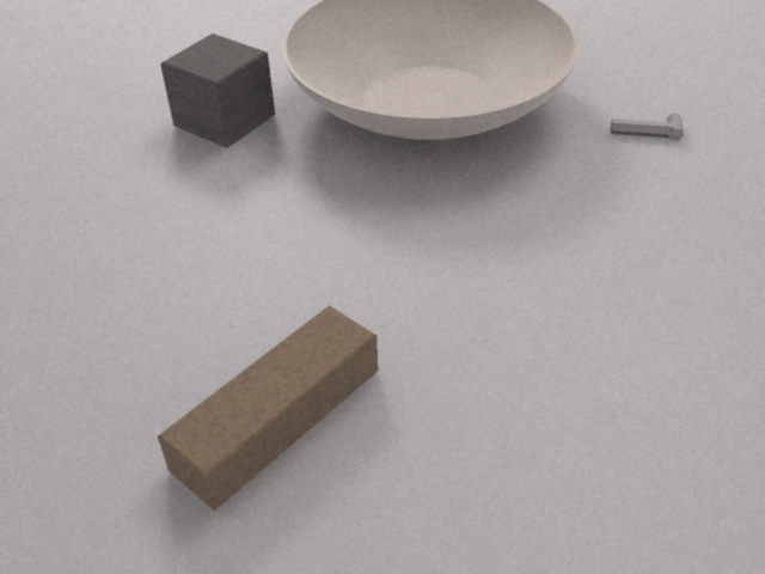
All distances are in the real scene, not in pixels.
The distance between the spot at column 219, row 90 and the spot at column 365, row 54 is 115 millimetres.
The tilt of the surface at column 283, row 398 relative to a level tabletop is 1°.
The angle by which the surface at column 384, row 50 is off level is 33°.
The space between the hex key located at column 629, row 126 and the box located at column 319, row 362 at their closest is 218 millimetres.
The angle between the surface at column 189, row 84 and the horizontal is 90°.
